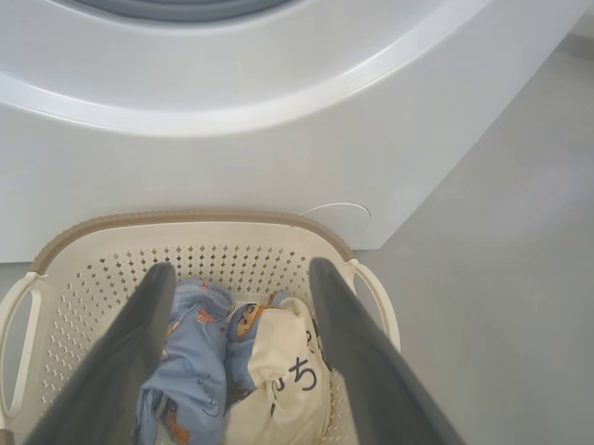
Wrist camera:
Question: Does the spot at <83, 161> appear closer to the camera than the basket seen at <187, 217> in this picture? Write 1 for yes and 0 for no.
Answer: 1

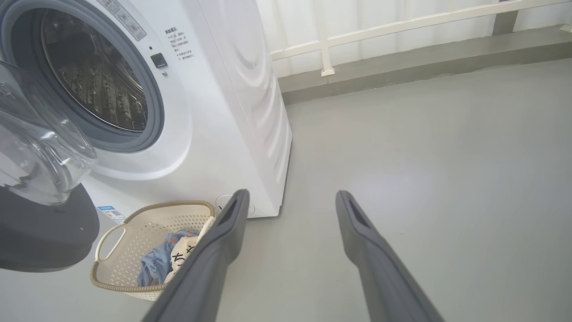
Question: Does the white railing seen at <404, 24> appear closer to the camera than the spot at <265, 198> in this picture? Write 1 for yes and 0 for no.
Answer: 0

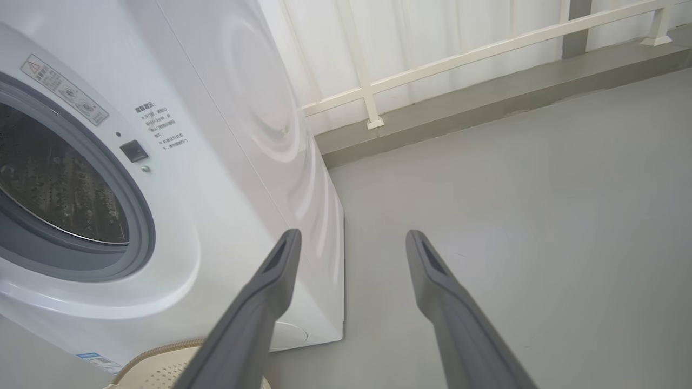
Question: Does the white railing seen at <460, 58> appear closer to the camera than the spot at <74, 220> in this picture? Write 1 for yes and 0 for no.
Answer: 0

